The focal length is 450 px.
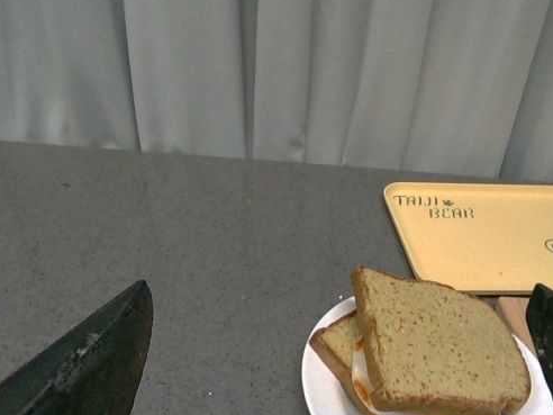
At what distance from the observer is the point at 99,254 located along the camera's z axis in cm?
52.4

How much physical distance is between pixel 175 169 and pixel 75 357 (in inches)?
25.76

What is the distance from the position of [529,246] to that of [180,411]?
466 millimetres

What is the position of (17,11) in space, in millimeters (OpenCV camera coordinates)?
(-367, -278, 653)

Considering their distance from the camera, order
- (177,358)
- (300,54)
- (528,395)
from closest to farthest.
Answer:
1. (528,395)
2. (177,358)
3. (300,54)

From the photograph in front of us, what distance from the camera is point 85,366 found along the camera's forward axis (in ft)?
0.238

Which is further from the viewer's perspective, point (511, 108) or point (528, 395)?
point (511, 108)

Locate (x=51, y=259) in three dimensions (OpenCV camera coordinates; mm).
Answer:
(-255, 59, 516)

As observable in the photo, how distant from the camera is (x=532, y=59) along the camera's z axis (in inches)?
24.17

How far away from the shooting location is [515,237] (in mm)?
578

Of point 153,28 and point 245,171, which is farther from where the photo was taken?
point 245,171

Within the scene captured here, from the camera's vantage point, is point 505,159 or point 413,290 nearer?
point 413,290

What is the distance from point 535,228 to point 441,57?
271mm

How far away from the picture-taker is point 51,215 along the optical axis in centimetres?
59.3

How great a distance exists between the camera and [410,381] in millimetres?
304

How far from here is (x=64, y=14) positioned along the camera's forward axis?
0.631 m

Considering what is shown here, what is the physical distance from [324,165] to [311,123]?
7.8cm

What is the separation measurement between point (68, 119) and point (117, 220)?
0.257 metres

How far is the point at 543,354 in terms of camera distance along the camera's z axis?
9.0cm

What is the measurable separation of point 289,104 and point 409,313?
0.412 metres

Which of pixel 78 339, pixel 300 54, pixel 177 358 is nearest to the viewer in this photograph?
pixel 78 339

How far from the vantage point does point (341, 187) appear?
67.9 centimetres

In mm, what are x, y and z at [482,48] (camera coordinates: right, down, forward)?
(286, -220, 612)
